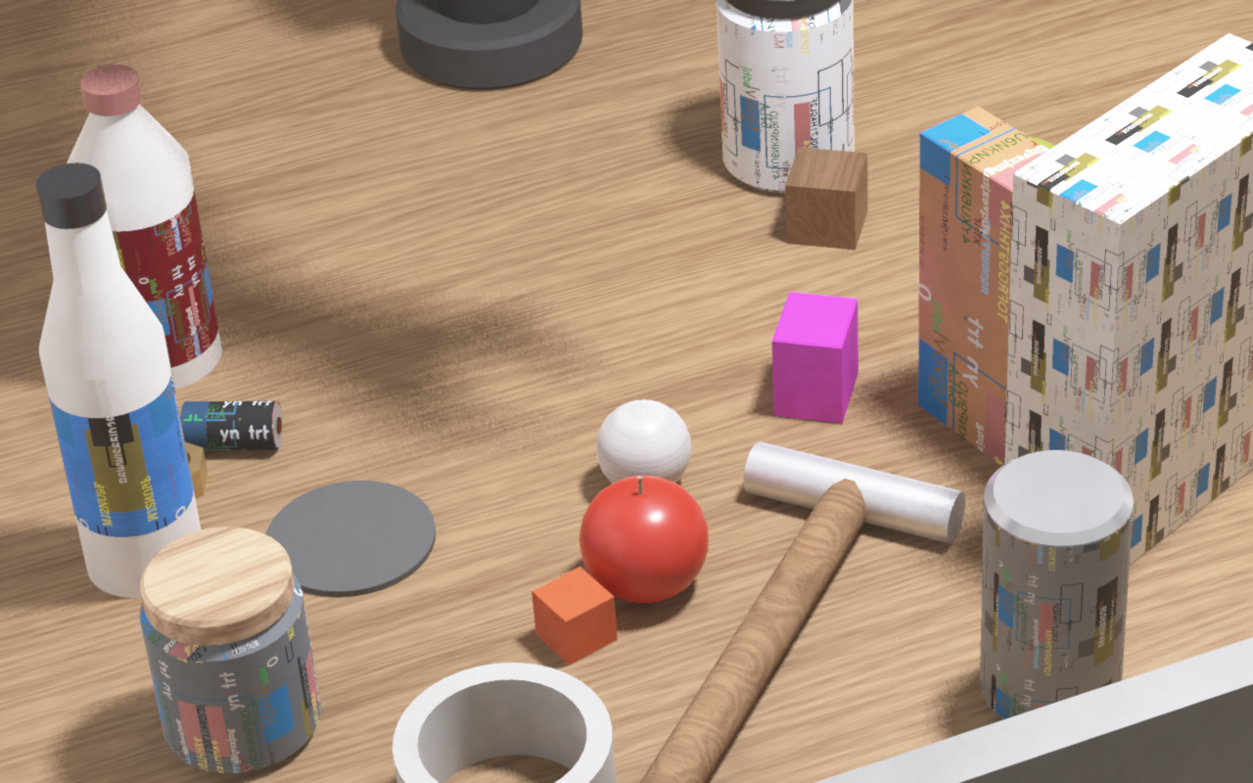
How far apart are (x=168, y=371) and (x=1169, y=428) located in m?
0.48

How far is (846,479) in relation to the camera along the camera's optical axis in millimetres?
1488

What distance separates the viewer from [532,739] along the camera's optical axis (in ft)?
4.51

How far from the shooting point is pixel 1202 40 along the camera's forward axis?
72.78 inches

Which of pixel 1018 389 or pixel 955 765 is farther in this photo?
pixel 1018 389

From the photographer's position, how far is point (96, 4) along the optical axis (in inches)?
77.26

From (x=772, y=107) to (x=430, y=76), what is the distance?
0.26m

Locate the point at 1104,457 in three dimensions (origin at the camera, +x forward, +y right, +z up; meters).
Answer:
(1.402, 0.226, -0.031)

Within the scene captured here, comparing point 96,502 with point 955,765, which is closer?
point 955,765

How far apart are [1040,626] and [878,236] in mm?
420

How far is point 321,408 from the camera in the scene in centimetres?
160.1

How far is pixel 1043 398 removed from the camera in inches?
55.69

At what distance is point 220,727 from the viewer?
135.7 centimetres

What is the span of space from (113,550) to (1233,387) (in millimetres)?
560

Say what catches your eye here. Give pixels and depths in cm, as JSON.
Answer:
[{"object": "box", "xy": [1142, 292], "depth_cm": 135.9}, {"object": "ball", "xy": [643, 442], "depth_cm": 149.5}]

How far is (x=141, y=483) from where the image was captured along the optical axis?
144.4cm

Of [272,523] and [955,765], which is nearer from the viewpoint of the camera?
[955,765]

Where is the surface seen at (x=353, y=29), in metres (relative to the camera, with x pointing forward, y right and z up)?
(1.917, -0.176, 0.234)
